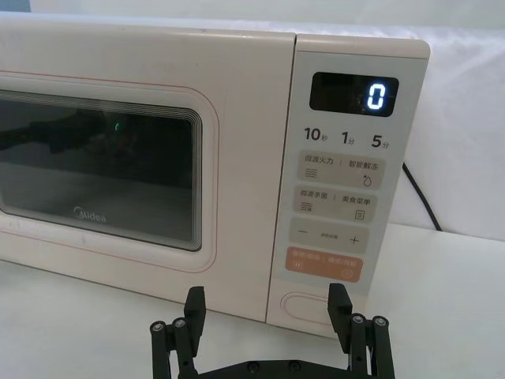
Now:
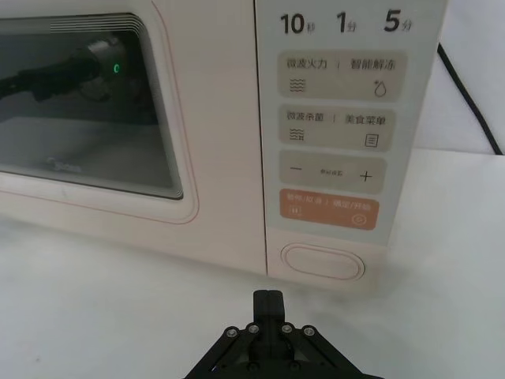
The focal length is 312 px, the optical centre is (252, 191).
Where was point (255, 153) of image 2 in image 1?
[271, 218]
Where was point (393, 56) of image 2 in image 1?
[376, 161]
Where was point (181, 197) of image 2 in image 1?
[198, 249]
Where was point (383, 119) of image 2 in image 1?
[368, 201]
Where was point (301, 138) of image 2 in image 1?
[309, 209]
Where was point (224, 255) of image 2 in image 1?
[229, 302]
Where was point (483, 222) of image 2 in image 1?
[432, 284]
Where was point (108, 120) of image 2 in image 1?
[147, 181]
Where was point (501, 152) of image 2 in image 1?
[441, 229]
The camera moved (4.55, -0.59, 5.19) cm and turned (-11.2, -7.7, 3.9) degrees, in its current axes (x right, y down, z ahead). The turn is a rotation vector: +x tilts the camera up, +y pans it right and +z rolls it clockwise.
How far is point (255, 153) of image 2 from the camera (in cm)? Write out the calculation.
Same point in image 1: (271, 218)
Lens distortion: small
With the camera's turn undone = (271, 218) rotated by (11.2, 7.7, -3.9) degrees = (314, 154)
Parallax in x = 314 − 255 = 59 px
Pixels from centre = 314 − 252 = 62 px
Depth = (focal length × move right − pixels from centre × move ahead) ÷ parallax = (312 × 4.55 − 62 × 5.19) ÷ 59 = (1419.6 − 321.78) ÷ 59 = 1097.82 ÷ 59 = 18.6 cm
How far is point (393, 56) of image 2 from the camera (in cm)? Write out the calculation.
Same point in image 1: (376, 161)
Lens distortion: small
With the camera's turn undone = (376, 161) rotated by (11.2, 7.7, -3.9) degrees = (430, 82)
Parallax in x = 430 − 393 = 37 px
Pixels from centre = 430 − 252 = 178 px
Depth = (focal length × move right − pixels from centre × move ahead) ÷ parallax = (312 × 4.55 − 178 × 5.19) ÷ 37 = (1419.6 − 923.82) ÷ 37 = 495.78 ÷ 37 = 13.4 cm
